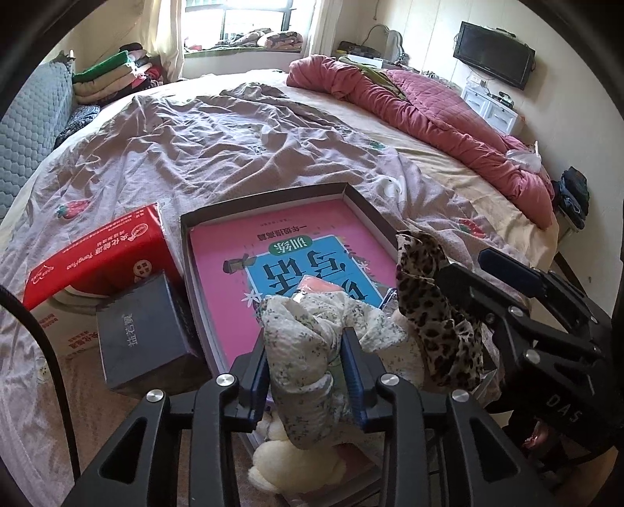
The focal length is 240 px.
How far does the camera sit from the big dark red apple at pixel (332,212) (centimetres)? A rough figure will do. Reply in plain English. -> I can't spot any big dark red apple.
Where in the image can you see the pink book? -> (242,250)
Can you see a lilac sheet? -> Yes.
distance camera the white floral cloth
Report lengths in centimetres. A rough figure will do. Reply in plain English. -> 9 cm or so.
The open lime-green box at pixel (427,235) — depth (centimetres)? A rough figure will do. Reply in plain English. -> I don't see an open lime-green box.
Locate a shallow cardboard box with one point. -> (273,195)
